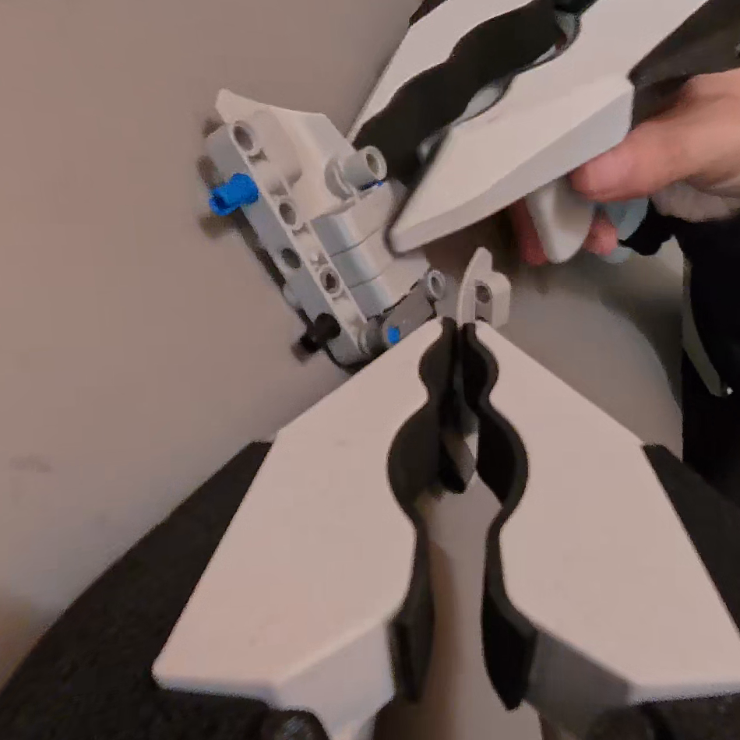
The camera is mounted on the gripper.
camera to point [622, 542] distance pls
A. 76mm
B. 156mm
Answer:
A.
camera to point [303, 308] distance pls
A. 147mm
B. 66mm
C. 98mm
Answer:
A.
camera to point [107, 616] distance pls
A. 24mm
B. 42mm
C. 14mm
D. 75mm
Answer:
D.
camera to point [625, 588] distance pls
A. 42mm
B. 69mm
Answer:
B.
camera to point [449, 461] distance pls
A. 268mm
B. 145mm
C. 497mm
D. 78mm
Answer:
B.
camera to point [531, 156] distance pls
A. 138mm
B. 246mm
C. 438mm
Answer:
A.
